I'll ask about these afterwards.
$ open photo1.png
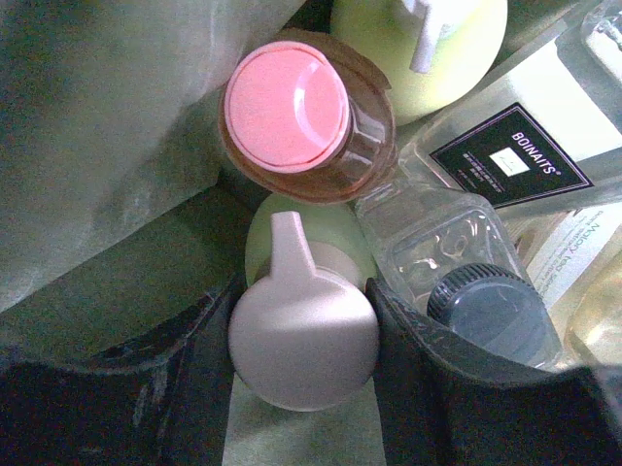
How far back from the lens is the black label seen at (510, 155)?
The black label seen at (510, 155) sits 18.2 cm from the camera.
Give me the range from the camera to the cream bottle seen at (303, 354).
The distance from the camera to the cream bottle seen at (303, 354) is 11.1 cm.
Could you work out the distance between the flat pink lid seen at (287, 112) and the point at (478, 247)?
The flat pink lid seen at (287, 112) and the point at (478, 247) sit about 8.2 cm from each other.
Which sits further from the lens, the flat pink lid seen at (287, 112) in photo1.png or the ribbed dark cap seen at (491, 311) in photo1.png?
Of the two, the ribbed dark cap seen at (491, 311) in photo1.png and the flat pink lid seen at (287, 112) in photo1.png, the farther is the ribbed dark cap.
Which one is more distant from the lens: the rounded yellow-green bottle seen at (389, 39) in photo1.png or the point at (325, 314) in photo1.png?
Between the rounded yellow-green bottle seen at (389, 39) in photo1.png and the point at (325, 314) in photo1.png, the more distant from the lens is the rounded yellow-green bottle seen at (389, 39) in photo1.png.
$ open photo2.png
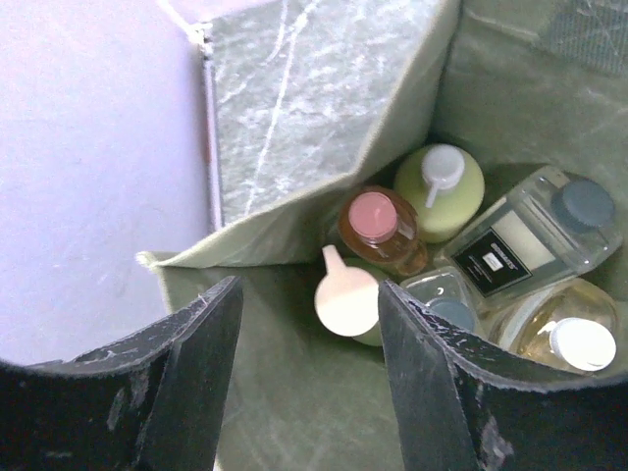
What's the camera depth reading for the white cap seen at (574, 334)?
The camera depth at the white cap seen at (574, 334) is 23.3 cm.
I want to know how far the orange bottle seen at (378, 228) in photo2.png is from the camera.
The orange bottle seen at (378, 228) in photo2.png has a depth from the camera of 24.9 cm.
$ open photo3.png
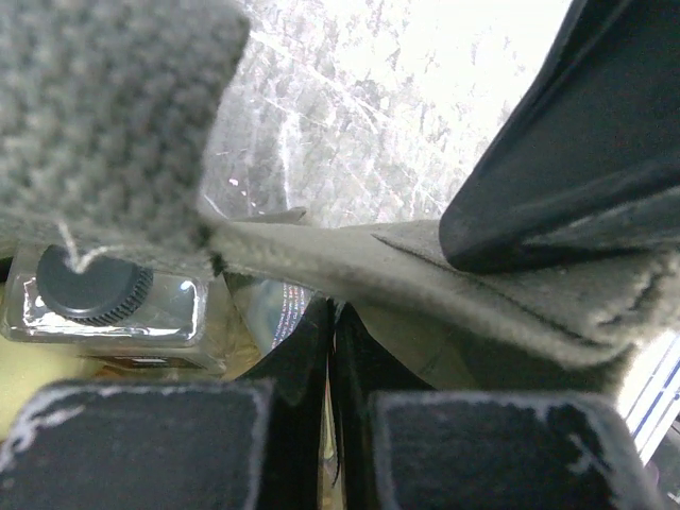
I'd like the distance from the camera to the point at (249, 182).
Measured from the camera, the point at (249, 182) is 31.2 cm away.
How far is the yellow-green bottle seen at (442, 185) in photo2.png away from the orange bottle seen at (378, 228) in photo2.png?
The Euclidean distance from the yellow-green bottle seen at (442, 185) in photo2.png to the orange bottle seen at (378, 228) in photo2.png measures 6.7 cm.
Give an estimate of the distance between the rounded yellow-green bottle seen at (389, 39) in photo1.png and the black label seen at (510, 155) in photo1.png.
The distance from the rounded yellow-green bottle seen at (389, 39) in photo1.png to the black label seen at (510, 155) in photo1.png is 8.5 cm.
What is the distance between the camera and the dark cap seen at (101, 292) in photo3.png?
Along the camera's viewing axis, the dark cap seen at (101, 292) in photo3.png is 14.3 cm out.
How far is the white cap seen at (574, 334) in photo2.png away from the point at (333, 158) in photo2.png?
The white cap seen at (574, 334) in photo2.png and the point at (333, 158) in photo2.png are 32.2 cm apart.
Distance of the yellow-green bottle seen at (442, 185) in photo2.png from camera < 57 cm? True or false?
true
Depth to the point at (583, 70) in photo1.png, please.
The point at (583, 70) in photo1.png has a depth from the camera of 13.0 cm.
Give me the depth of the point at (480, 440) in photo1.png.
Seen from the camera, the point at (480, 440) in photo1.png lies at a depth of 5.8 cm.
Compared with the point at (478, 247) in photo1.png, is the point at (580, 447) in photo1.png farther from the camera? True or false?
false
